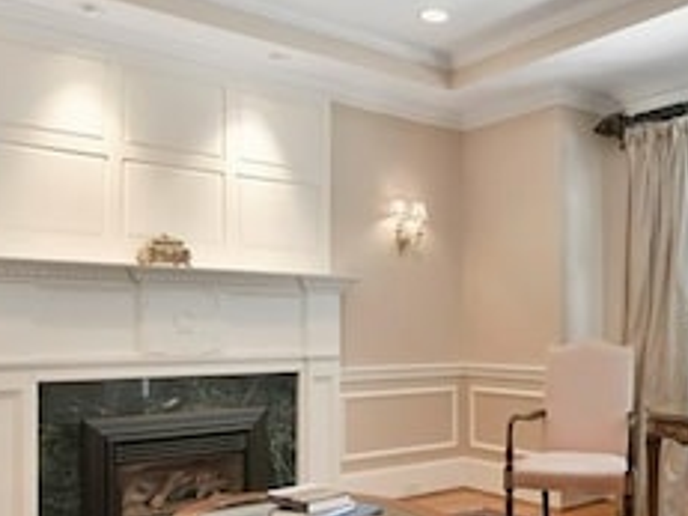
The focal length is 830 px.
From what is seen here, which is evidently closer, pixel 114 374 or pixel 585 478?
pixel 585 478

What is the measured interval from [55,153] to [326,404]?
192 cm

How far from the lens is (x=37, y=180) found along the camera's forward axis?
15.3ft

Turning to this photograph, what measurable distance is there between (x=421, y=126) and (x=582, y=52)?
1542mm

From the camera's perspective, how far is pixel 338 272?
540cm

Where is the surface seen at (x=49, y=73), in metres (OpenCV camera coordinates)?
(-1.33, -0.86, 4.71)

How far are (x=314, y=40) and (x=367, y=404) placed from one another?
2210mm

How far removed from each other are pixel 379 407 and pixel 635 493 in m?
1.85

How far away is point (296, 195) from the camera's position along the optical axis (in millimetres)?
5300

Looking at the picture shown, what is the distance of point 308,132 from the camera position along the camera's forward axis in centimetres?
536

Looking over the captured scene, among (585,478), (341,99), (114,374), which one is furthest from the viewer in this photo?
(341,99)

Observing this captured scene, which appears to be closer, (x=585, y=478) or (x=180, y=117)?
(x=585, y=478)

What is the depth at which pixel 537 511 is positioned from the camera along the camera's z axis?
4.91 m

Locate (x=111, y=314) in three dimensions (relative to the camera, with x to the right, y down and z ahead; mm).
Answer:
(-1086, 310, 4645)

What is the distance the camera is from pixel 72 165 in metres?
4.73

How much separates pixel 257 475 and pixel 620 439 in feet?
6.84

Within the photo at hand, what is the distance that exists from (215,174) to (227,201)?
6.1 inches

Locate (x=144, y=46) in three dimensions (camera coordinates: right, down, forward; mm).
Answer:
(-947, -1071, 4931)

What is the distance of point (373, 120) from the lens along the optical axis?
221 inches

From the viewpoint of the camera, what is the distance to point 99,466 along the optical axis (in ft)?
14.7

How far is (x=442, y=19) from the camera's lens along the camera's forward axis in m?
4.79

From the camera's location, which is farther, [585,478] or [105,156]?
[105,156]

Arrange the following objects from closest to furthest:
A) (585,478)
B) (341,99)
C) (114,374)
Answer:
1. (585,478)
2. (114,374)
3. (341,99)
